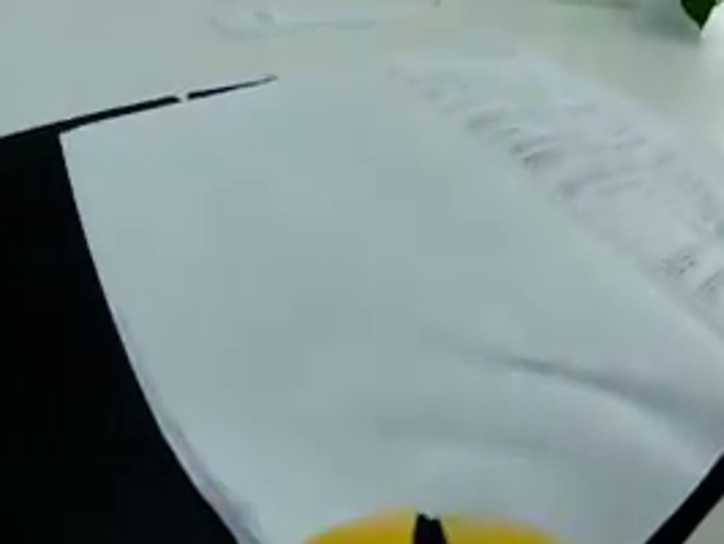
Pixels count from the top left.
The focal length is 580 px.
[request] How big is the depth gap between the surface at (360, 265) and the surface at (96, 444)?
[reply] About 6.5 centimeters further away.
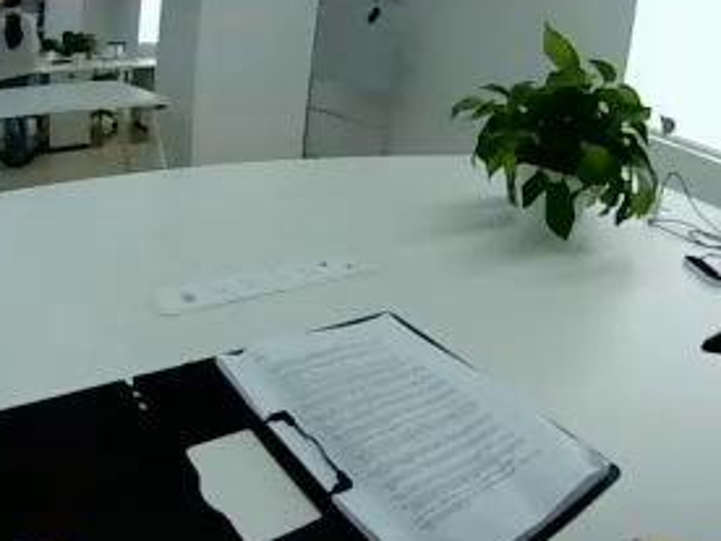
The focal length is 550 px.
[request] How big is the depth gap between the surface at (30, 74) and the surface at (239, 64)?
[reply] About 82.7 centimeters further away.
